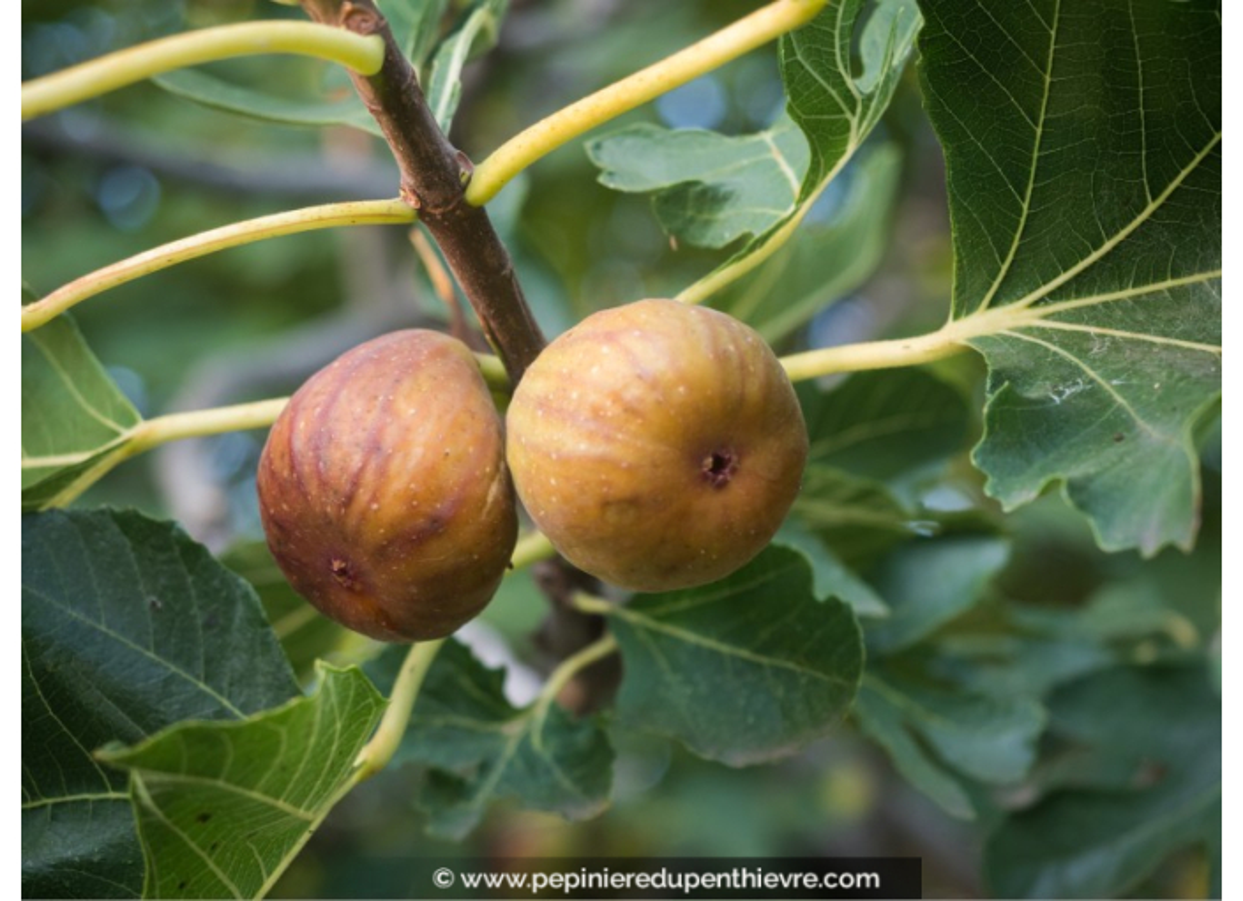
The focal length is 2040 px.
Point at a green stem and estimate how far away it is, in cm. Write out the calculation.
Position in the image: (212, 246)
Edge pixels: (22, 310), (399, 200)
Apparent size = √((399 - 22)² + (310 - 200)²) = 393 px
Real size ≈ 5.9 cm
Depth = focal length · real size / apparent size = 2040 · 5.9 / 393 = 30.6 cm
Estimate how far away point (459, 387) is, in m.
0.320
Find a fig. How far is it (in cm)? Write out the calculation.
Position in the image: (392, 490)
Edge pixels: (392, 334), (392, 638)
Apparent size = 638 - 334 = 304 px
Real size ≈ 4.7 cm
Depth = focal length · real size / apparent size = 2040 · 4.7 / 304 = 31.5 cm
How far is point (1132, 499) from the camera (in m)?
0.299
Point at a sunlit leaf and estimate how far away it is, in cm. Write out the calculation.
Position in the image: (707, 177)
Edge pixels: (592, 161), (798, 186)
Apparent size = √((798 - 592)² + (186 - 161)²) = 208 px
Real size ≈ 3.8 cm
Depth = focal length · real size / apparent size = 2040 · 3.8 / 208 = 37.3 cm
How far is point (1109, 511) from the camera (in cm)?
30.1
